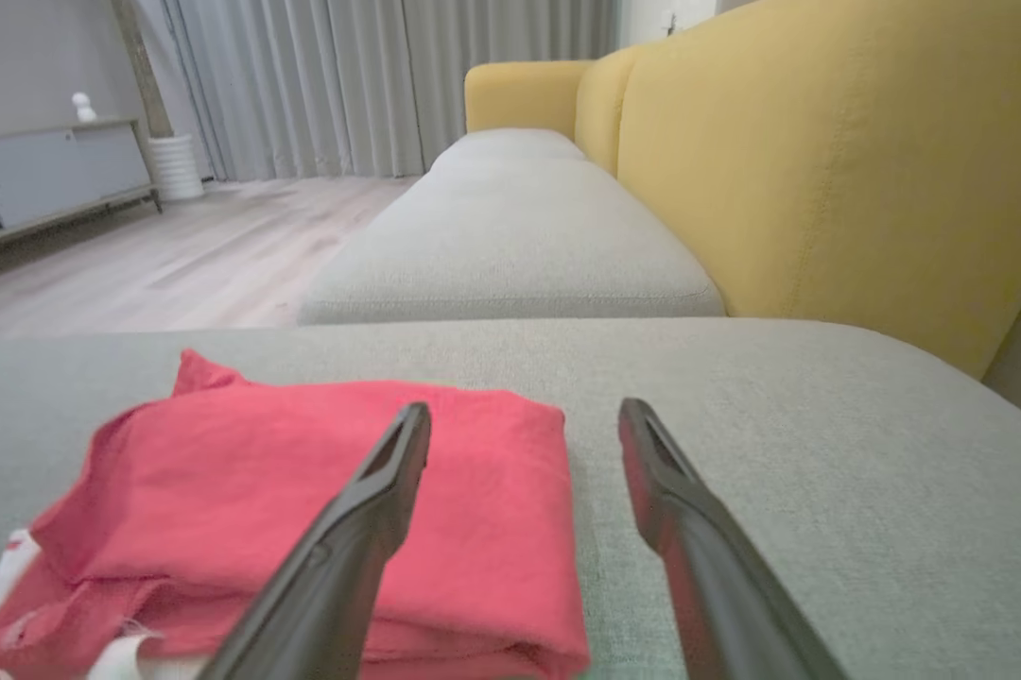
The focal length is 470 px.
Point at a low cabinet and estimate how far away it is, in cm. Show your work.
Pixel: (25, 179)
Endpoints: (10, 134), (34, 229)
Size in the image = sqrt((34 - 10)^2 + (229 - 134)^2) = 98 px
Real size ≈ 36.7 cm
Depth = focal length * real size / size in the image = 470 * 36.7 / 98 = 176.0 cm
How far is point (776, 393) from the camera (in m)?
0.296
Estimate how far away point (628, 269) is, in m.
0.578
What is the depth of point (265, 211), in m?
2.480
